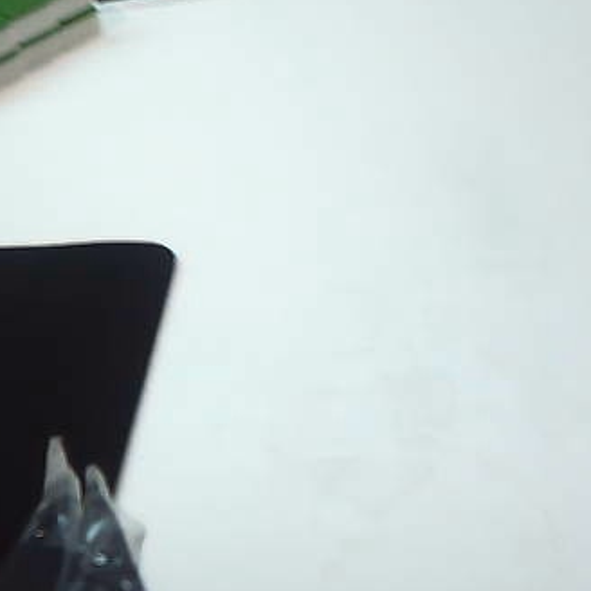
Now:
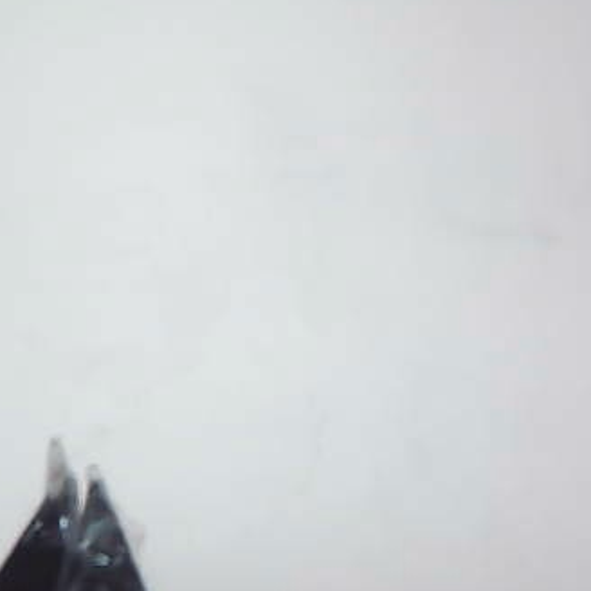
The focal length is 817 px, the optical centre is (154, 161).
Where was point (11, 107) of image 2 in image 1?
[224, 196]
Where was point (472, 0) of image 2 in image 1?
out of view
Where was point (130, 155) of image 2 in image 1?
[343, 247]
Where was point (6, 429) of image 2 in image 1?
[262, 538]
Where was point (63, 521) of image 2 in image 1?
on the gripper
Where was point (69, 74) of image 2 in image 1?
[274, 157]
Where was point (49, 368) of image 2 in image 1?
[293, 477]
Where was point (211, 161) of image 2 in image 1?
[424, 251]
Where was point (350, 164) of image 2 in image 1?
[569, 252]
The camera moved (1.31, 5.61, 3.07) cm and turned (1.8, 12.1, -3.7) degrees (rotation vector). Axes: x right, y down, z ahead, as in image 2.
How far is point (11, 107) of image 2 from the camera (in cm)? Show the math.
In image 1: (224, 196)
Lens distortion: small
With the camera's turn undone = (224, 196) rotated by (-1.8, -12.1, 3.7) degrees = (48, 221)
Parallax in y = 221 - 107 = 114 px
Pixels from centre = 221 - 161 = 60 px
Depth = (focal length * move down - pixels from centre * move ahead) / parallax = (817 * 5.61 - 60 * 3.07) / 114 = (4583.37 - 184.2) / 114 = 4399.17 / 114 = 38.6 cm
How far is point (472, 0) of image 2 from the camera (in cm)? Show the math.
In image 1: out of view, so can't triangulate
Estimated depth: about 45.0 cm
